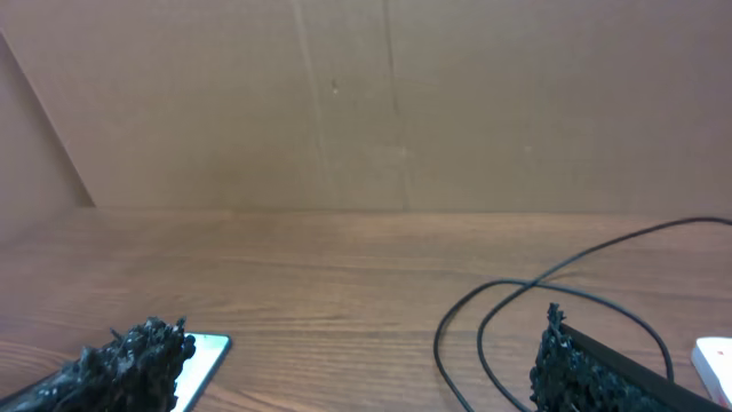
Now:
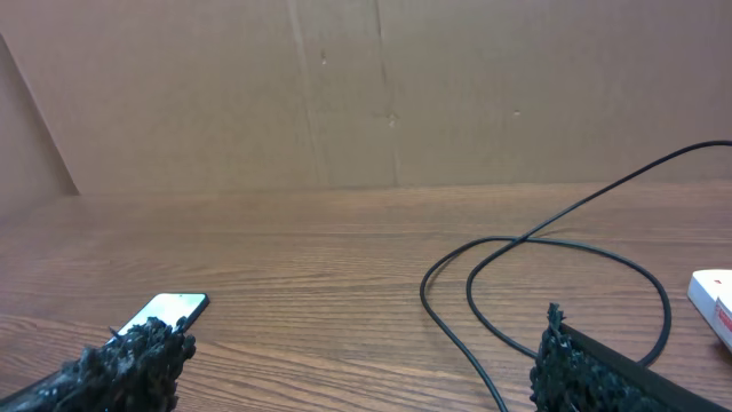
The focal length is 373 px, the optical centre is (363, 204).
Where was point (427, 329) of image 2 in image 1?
[440, 385]
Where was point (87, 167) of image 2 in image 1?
[101, 181]
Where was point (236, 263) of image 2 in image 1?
[254, 299]
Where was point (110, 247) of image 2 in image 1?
[131, 273]
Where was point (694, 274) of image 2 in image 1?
[698, 341]
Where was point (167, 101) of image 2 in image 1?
[179, 122]
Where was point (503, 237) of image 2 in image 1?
[514, 280]
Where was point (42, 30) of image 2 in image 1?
[54, 50]
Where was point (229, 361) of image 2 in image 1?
out of view
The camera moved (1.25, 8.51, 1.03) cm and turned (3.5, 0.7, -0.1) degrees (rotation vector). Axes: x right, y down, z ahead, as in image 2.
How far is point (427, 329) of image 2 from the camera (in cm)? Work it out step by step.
Match in image 1: (440, 385)
Lens distortion: small
With the camera's turn undone = (440, 385) rotated by (-3.5, -0.7, 0.1) degrees = (437, 414)
Parallax in y = 414 - 329 = 85 px
Pixels from centre = 414 - 204 = 210 px
Depth = (focal length * move down - pixels from centre * move ahead) / parallax = (373 * 8.51 - 210 * 1.03) / 85 = (3174.23 - 216.3) / 85 = 2957.93 / 85 = 34.8 cm
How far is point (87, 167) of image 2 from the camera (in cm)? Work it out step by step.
Match in image 1: (101, 181)
Lens distortion: small
With the camera's turn undone = (101, 181) rotated by (-3.5, -0.7, 0.1) degrees = (95, 203)
Parallax in y = 203 - 167 = 36 px
Pixels from centre = 203 - 204 = -1 px
Depth = (focal length * move down - pixels from centre * move ahead) / parallax = (373 * 8.51 - (-1) * 1.03) / 36 = (3174.23 - (-1.03)) / 36 = 3175.26 / 36 = 88.2 cm
